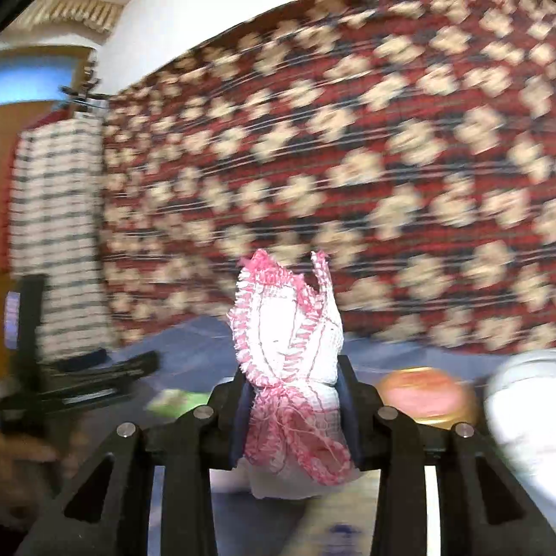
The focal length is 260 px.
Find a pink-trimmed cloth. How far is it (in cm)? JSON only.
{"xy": [286, 325], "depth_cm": 10.5}
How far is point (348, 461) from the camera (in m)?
0.074
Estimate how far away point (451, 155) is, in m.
0.293
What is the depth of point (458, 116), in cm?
26.3
